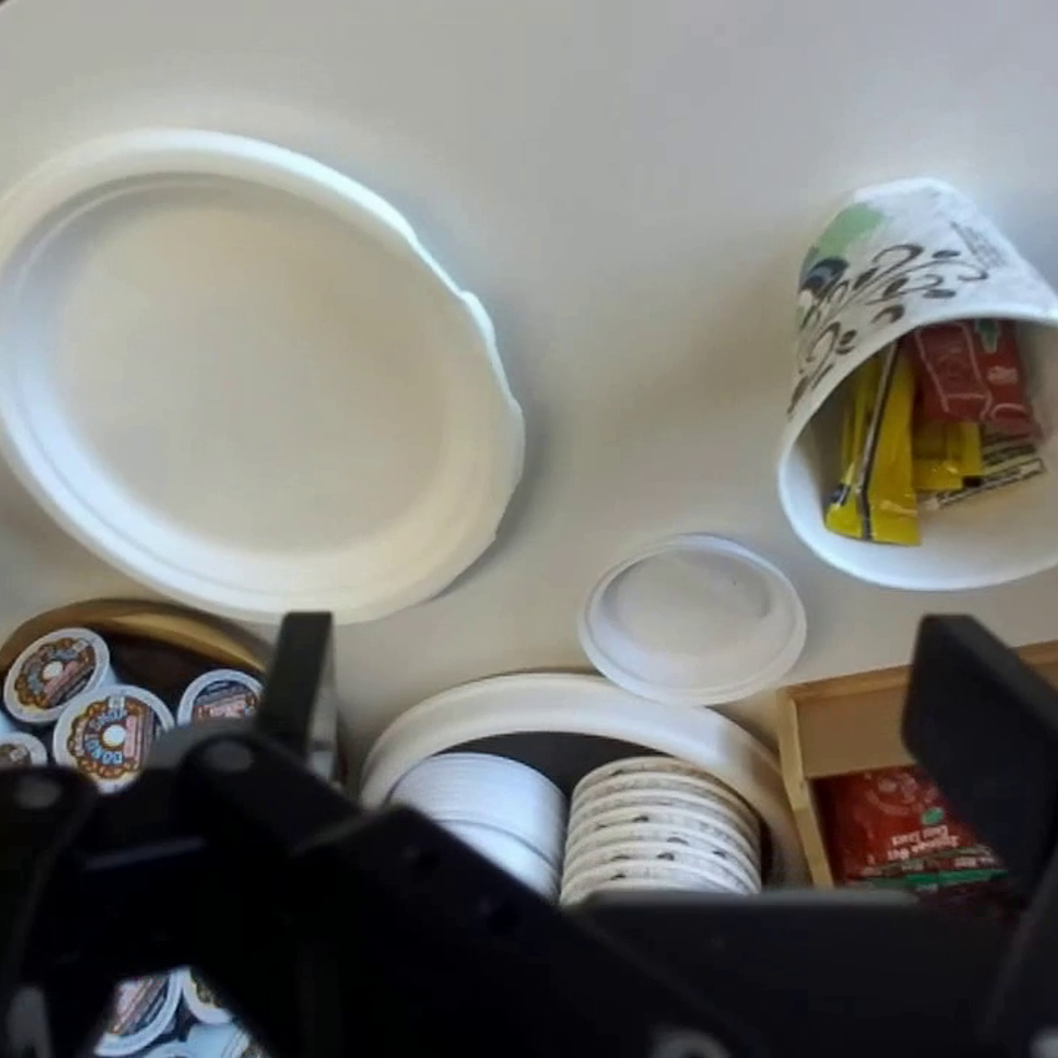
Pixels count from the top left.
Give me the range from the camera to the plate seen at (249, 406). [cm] Around 43.6 centimeters.
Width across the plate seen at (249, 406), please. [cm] Around 22.1 centimeters.
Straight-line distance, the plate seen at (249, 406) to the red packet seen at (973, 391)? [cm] Around 26.1 centimeters.
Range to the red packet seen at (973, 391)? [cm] Around 30.3 centimeters.
